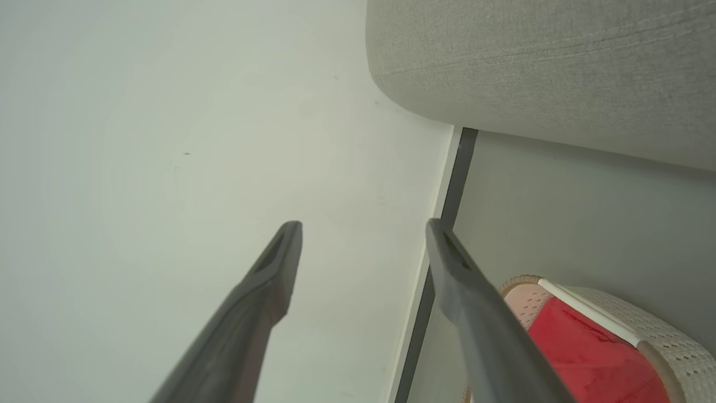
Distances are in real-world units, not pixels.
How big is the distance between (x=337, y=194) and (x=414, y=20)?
1.336ft

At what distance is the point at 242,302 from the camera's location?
81 mm

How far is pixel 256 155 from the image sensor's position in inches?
23.91

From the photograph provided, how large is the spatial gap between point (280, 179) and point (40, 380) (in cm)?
66.4

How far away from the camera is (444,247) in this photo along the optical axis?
10.1cm

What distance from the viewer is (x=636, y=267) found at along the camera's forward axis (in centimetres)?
37.0

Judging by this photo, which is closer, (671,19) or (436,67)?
(671,19)

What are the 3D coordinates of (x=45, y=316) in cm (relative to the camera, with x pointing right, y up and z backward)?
(-60.6, -22.2, -59.1)

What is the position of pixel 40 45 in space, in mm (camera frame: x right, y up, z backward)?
(-481, 235, -479)

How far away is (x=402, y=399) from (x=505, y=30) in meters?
0.94

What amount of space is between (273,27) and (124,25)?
226 mm

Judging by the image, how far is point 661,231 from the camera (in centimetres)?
34.7

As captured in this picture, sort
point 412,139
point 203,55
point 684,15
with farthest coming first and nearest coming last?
point 412,139
point 203,55
point 684,15

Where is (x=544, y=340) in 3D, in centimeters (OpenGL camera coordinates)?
(24.5, -18.2, -38.0)

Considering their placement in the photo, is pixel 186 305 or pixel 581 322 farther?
pixel 186 305

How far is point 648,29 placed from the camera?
13.2 centimetres

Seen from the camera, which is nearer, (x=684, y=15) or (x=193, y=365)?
(x=193, y=365)

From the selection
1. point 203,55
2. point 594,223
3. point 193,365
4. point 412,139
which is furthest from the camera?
point 412,139

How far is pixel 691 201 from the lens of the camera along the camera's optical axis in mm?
323

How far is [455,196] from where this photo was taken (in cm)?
73.3

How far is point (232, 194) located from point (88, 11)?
346 mm

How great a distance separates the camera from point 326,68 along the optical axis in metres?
0.59

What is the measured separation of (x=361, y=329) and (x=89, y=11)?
802 millimetres
